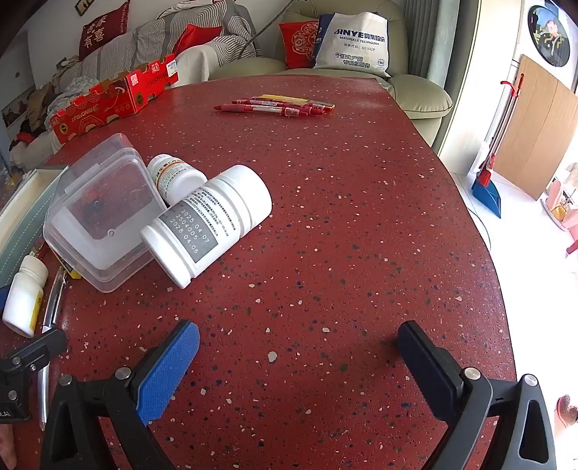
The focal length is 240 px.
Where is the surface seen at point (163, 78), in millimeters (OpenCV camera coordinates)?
(-314, -399, 444)

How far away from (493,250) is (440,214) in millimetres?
1067

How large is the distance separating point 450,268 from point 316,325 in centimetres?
9.7

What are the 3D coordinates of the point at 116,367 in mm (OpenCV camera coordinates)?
(-100, 72, 94)

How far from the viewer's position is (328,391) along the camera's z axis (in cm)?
9.1

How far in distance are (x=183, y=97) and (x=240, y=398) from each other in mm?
507

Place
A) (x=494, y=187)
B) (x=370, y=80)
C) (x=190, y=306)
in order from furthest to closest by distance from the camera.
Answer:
(x=494, y=187) > (x=370, y=80) > (x=190, y=306)

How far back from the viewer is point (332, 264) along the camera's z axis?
13.6cm

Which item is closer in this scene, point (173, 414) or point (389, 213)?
point (173, 414)

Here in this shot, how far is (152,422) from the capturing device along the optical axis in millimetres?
77

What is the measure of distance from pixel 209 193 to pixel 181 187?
0.05 meters

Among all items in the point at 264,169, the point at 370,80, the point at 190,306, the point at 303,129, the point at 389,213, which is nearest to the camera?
the point at 190,306

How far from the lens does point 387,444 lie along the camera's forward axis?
7.0 cm

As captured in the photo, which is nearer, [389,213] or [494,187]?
[389,213]

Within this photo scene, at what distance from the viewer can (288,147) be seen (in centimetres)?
22.2

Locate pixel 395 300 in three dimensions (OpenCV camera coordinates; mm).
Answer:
(59, 36, 119)

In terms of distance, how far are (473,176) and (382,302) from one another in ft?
5.12

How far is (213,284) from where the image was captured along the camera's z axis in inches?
5.10

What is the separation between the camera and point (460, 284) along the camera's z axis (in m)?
0.12

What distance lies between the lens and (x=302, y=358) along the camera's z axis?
4.02 inches

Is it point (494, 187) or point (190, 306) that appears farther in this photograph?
point (494, 187)

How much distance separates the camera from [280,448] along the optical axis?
7.4 centimetres

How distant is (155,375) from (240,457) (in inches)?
2.17
